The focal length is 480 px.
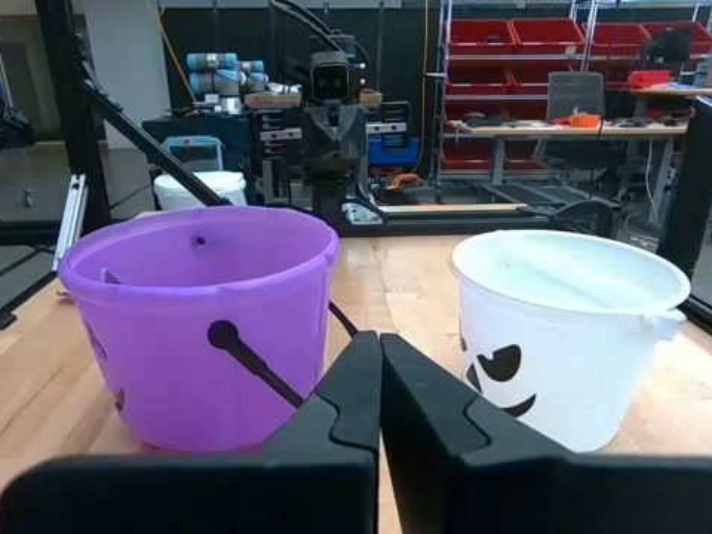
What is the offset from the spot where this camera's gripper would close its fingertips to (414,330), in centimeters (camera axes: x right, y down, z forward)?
(5.2, 4.4, 37.2)

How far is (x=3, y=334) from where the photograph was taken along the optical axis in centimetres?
46.7

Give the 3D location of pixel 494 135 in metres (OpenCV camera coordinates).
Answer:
(0.920, -0.875, 3.242)

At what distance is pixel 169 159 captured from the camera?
706mm

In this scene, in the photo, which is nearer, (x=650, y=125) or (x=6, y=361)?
(x=6, y=361)

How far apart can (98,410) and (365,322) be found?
25.5cm

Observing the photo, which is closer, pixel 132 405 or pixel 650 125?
pixel 132 405

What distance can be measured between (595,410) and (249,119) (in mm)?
2646

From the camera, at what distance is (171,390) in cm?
27.5

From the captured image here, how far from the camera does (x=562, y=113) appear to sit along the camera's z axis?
3.515 metres

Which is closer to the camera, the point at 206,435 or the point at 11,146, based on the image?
the point at 206,435

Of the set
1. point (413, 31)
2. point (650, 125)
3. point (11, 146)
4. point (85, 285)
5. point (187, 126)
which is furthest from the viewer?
point (413, 31)

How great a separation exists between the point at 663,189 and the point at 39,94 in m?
5.525

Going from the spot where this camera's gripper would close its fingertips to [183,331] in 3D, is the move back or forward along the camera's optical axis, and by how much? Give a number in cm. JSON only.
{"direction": "forward", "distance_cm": 14.4}

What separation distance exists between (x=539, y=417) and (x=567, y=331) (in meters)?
0.071

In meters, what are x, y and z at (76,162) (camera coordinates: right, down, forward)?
(-0.411, -0.154, 0.686)

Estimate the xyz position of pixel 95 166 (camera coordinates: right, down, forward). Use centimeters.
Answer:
(-38.7, -14.9, 69.6)

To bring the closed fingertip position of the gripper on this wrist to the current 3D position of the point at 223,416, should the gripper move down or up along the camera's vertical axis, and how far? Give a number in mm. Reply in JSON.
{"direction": "down", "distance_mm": 71}

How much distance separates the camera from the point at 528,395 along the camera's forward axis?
12.17 inches

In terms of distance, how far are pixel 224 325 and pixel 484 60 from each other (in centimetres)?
431.0

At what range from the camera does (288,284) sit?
0.267m

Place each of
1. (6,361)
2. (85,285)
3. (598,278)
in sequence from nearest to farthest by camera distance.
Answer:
(85,285), (598,278), (6,361)

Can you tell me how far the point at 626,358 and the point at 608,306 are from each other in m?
0.100

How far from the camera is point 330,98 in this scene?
0.569 m

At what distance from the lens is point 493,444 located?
0.200 feet

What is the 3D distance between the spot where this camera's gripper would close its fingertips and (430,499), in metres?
0.044

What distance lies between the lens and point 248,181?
2792mm
